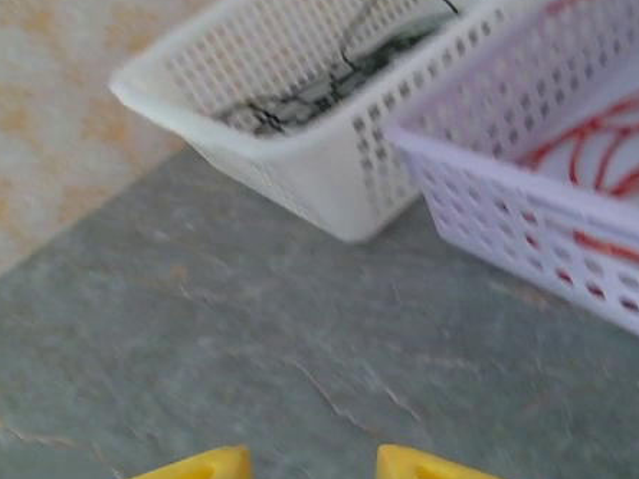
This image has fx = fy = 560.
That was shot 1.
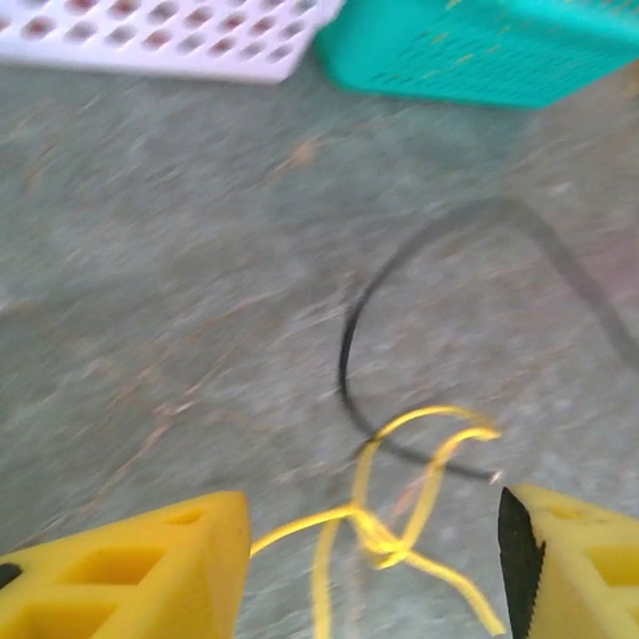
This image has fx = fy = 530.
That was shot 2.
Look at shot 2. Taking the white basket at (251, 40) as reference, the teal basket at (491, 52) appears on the right side in the photo.
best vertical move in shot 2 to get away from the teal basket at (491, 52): down
